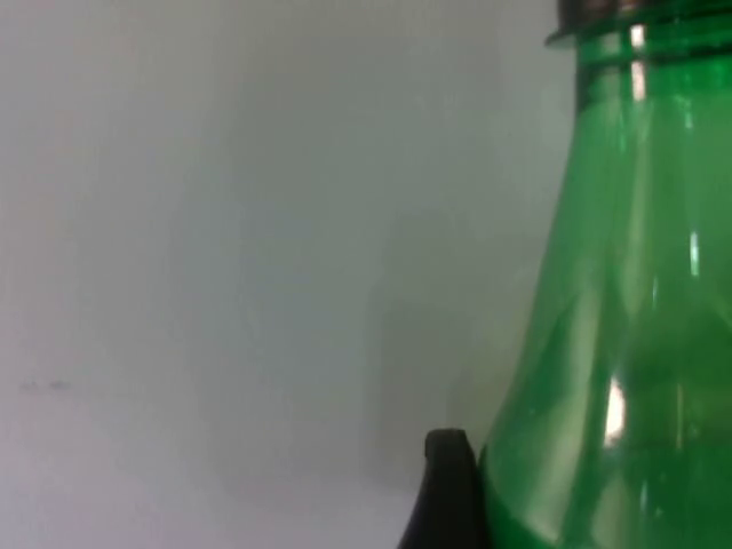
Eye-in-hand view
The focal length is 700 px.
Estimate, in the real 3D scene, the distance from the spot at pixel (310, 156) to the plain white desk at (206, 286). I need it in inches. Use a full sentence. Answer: Taking depth into account, the spot at pixel (310, 156) and the plain white desk at (206, 286) are 1.1 in apart.
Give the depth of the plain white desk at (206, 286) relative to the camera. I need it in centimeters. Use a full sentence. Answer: Along the camera's viewing axis, the plain white desk at (206, 286) is 12.0 cm out.
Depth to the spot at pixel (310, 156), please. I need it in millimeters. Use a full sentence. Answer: Seen from the camera, the spot at pixel (310, 156) lies at a depth of 116 mm.
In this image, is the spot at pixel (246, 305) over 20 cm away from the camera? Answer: No.
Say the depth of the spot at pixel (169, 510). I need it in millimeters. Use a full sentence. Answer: The spot at pixel (169, 510) appears at a camera distance of 127 mm.
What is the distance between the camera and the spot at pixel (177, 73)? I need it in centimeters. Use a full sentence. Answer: Relative to the camera, the spot at pixel (177, 73) sits at a depth of 11.3 cm.
